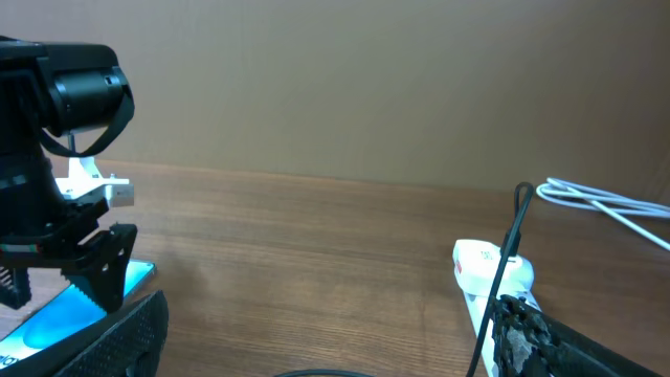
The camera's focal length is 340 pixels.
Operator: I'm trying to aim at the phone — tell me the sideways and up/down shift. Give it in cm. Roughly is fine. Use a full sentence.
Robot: The alignment correction needed for the phone in the gripper's own frame is 25 centimeters left and 17 centimeters down.
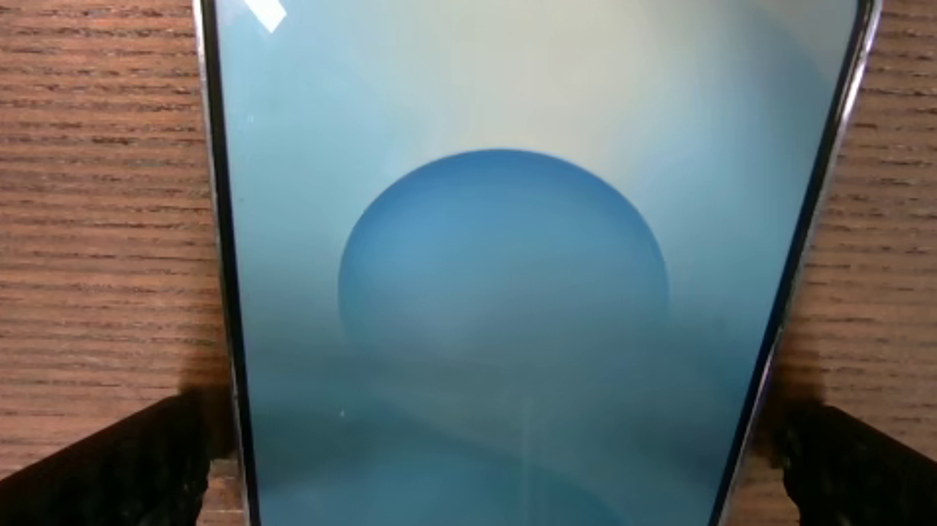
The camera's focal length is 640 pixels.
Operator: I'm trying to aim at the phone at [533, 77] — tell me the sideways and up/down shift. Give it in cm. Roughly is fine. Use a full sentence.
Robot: The alignment correction needed for the phone in the gripper's own frame is 0 centimeters right and 5 centimeters up.
